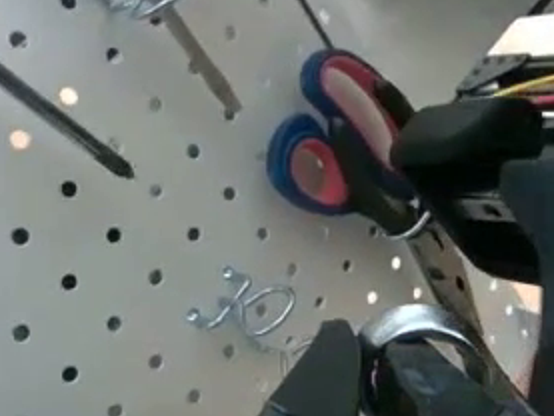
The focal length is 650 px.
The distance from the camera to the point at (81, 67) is 253 mm.
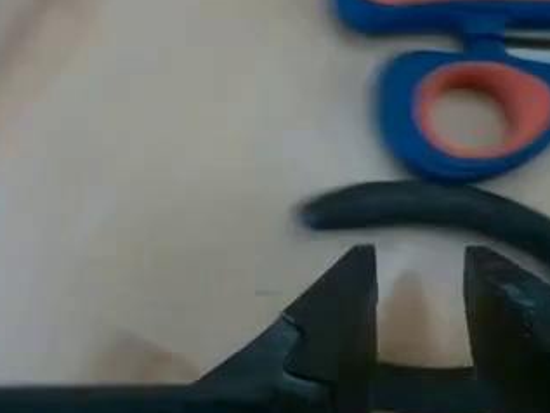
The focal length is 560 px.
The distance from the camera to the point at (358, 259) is 98 mm.
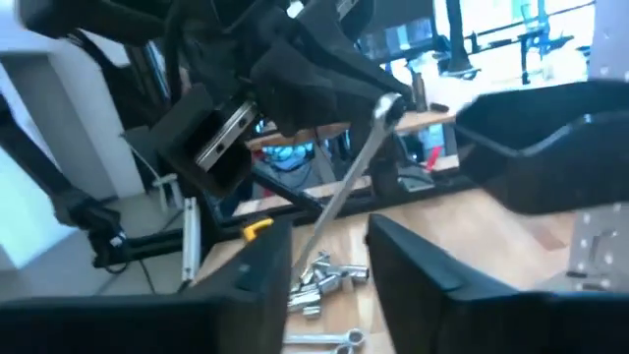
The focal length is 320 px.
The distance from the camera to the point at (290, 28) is 189 mm.
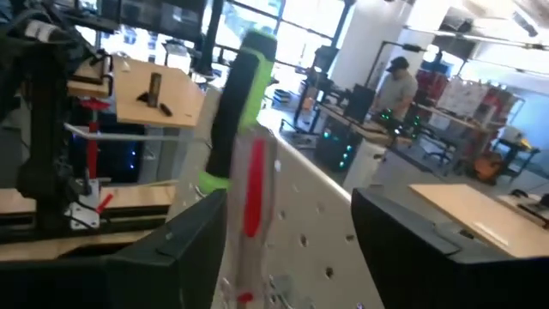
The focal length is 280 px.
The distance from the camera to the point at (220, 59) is 3839 mm.
